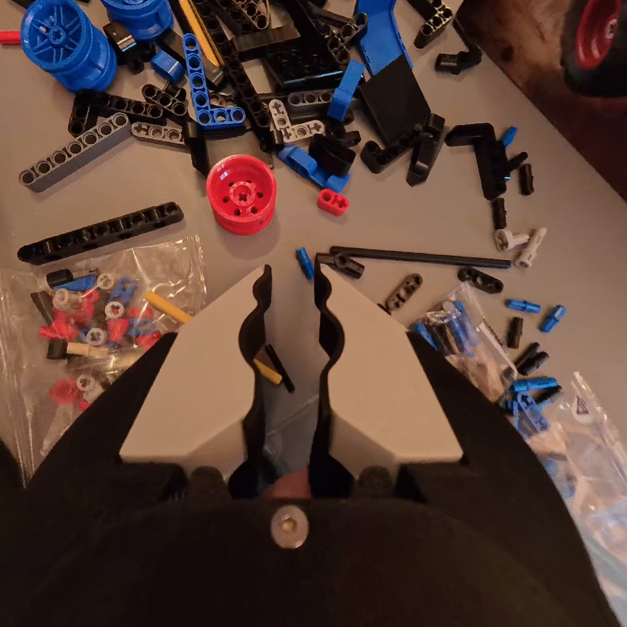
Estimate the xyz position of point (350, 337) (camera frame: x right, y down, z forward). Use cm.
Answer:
(1.0, 0.6, 9.3)

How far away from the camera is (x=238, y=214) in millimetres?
152

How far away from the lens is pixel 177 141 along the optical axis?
15.2 centimetres

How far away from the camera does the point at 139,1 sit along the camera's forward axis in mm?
142

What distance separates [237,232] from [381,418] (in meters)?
0.115

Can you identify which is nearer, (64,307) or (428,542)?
(428,542)

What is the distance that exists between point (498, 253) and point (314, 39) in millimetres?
146

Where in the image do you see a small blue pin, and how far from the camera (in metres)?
(304,263), 0.158 metres

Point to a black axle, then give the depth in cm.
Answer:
[419, 257], 16.8 cm

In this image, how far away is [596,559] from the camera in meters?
0.175

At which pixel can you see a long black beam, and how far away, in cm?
(101, 232), 14.3 cm

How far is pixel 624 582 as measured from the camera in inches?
6.97

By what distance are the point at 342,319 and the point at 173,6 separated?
184mm

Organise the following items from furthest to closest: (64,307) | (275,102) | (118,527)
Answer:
1. (275,102)
2. (64,307)
3. (118,527)

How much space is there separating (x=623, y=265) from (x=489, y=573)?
0.703 feet

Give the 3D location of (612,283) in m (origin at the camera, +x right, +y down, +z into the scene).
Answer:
(0.162, -0.017, 0.190)

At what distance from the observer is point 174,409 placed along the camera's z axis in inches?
2.78

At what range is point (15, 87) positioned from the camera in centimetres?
14.4

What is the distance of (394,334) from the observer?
0.313 feet

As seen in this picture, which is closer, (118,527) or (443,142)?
(118,527)
